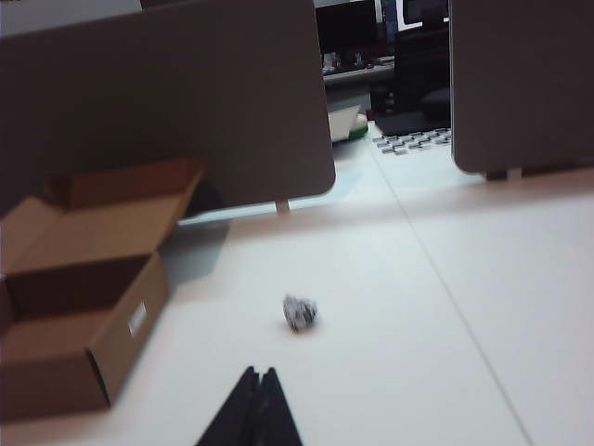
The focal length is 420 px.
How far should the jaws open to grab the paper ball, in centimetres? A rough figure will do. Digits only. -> 4
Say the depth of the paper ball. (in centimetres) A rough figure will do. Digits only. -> 43
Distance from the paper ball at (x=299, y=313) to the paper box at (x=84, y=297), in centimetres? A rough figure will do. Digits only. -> 30
